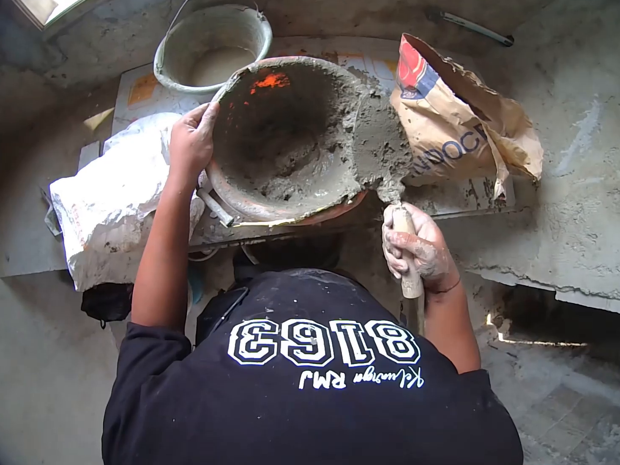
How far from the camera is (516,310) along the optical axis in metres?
1.549

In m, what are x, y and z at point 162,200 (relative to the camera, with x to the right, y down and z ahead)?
(-0.216, -0.047, 0.335)

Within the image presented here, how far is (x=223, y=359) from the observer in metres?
0.213

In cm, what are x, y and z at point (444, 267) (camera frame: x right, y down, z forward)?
(16.8, 4.4, 29.4)

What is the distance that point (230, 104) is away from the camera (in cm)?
38.6

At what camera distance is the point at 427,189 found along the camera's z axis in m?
0.595

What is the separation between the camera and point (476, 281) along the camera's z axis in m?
1.555

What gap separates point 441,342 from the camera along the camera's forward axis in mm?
326

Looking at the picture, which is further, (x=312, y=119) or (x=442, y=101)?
(x=312, y=119)

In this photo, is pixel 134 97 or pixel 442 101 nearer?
pixel 442 101

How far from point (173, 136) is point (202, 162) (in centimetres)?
6.4

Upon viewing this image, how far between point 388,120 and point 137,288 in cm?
42.4

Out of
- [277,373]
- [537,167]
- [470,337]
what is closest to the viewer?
[277,373]

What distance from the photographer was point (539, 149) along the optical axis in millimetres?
391

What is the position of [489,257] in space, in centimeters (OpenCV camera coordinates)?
(66.5, 9.2, 80.0)

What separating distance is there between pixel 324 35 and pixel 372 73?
6.79 inches

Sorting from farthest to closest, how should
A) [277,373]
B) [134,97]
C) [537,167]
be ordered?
[134,97] → [537,167] → [277,373]

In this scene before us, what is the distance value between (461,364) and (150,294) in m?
0.476

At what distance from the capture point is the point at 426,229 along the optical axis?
312 millimetres

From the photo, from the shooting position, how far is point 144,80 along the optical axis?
0.523 meters

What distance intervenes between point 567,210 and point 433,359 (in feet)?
1.977

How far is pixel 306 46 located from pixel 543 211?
806mm

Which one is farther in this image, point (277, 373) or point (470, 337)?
point (470, 337)
